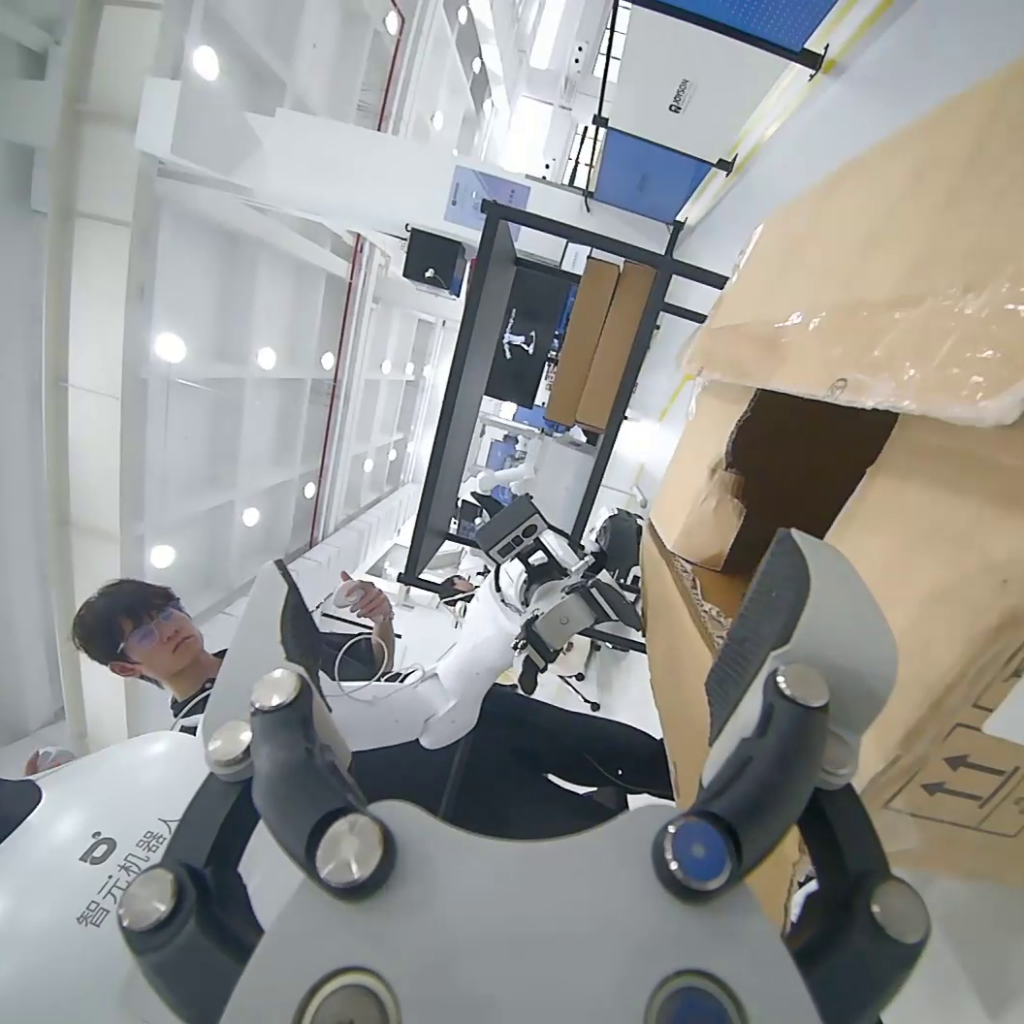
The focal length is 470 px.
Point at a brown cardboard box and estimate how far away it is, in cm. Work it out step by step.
Position in the image: (597, 282)
Endpoints: (557, 422), (604, 261)
Apparent span = √((604 − 557)² + (422 − 261)²) = 168 px
Real span ≈ 30.4 cm
Distance = focal length × real span ÷ apparent span = 470 × 30.4 ÷ 168 = 85.0 cm
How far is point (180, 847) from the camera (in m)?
0.066
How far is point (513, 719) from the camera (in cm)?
91.0
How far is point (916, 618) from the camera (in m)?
0.127
